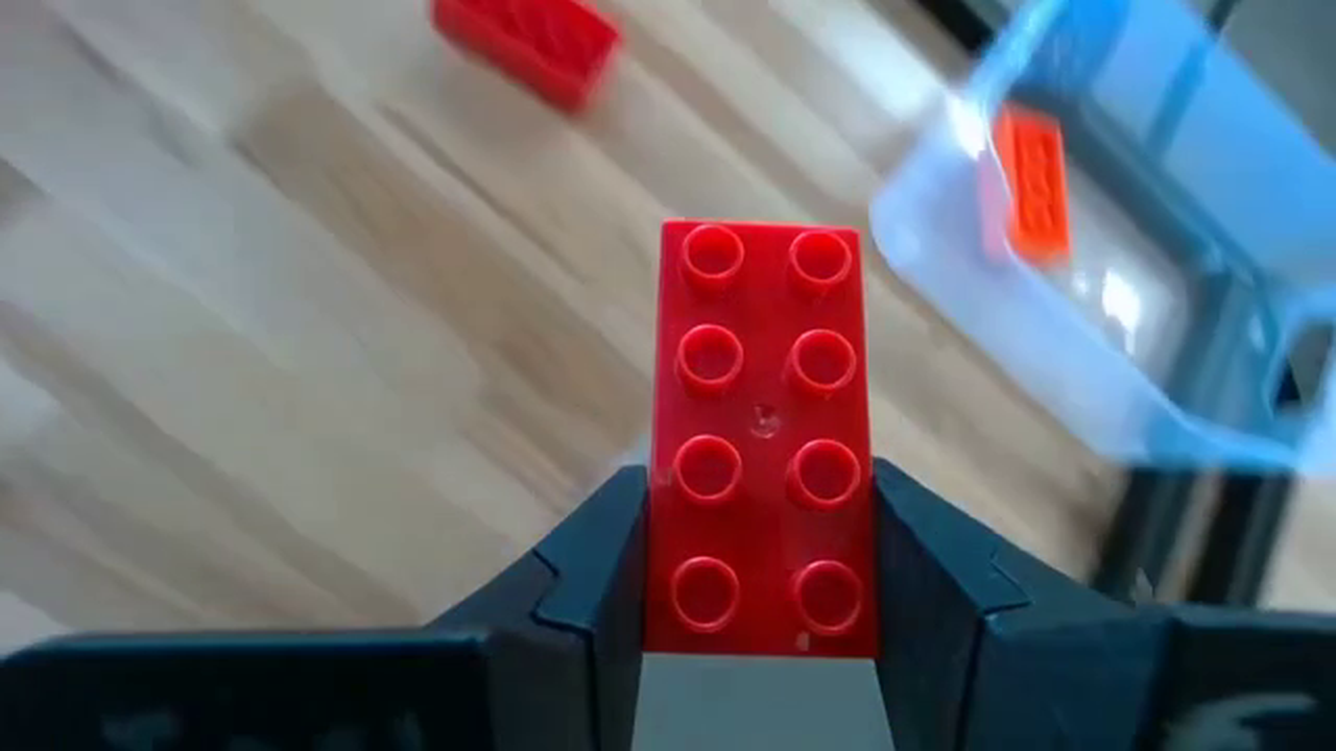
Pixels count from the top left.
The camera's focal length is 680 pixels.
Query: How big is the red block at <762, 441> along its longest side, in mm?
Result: 62 mm, roughly.
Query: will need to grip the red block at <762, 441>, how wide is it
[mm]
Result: Around 30 mm, I'd say.
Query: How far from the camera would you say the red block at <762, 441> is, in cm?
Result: It's 9.5 cm away.
